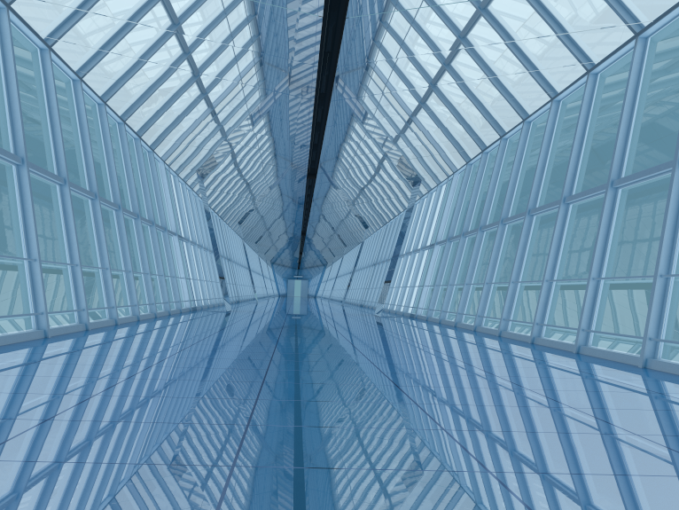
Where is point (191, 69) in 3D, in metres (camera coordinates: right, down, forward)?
(-2.37, -2.87, 11.73)

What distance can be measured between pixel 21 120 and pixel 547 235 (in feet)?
73.6

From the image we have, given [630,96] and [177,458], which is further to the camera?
[630,96]

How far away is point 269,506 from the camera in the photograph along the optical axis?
9.00ft

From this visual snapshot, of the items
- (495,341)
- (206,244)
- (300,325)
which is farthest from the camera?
(206,244)

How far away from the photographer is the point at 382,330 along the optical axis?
610 inches

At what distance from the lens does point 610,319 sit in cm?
2909

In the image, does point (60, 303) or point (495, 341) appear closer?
point (495, 341)

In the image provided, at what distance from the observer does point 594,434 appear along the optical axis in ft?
14.2

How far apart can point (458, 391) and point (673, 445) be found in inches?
81.2

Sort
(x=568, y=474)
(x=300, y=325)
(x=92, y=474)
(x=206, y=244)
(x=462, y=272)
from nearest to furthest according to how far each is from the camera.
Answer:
1. (x=92, y=474)
2. (x=568, y=474)
3. (x=300, y=325)
4. (x=206, y=244)
5. (x=462, y=272)

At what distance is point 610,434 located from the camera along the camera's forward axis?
4.36 m

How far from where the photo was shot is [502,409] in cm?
515

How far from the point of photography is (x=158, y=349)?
9.06m

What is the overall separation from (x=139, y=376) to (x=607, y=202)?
7141 millimetres

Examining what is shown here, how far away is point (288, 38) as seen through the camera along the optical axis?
905 cm

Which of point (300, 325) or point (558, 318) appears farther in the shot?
point (558, 318)

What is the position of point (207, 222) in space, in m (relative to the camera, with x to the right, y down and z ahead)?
(-4.28, -1.08, 25.21)

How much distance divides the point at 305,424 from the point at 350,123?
1023 centimetres

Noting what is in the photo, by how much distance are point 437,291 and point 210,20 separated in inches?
585

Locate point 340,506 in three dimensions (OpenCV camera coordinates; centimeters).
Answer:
(0, 77, 277)

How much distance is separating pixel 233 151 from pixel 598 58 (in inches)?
388

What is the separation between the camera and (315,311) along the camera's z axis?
2850cm
